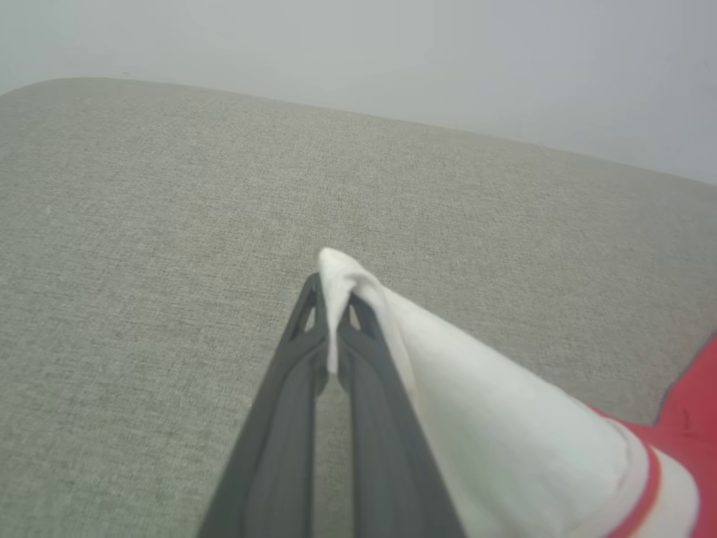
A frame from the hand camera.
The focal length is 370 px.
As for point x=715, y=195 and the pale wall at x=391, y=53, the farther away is the pale wall at x=391, y=53.
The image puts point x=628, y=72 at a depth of 52 centimetres.
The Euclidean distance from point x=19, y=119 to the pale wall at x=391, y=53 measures 45 centimetres.
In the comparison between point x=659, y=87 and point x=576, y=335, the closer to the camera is point x=576, y=335.
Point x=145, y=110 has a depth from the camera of 31 centimetres.
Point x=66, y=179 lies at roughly 23 centimetres from the camera.
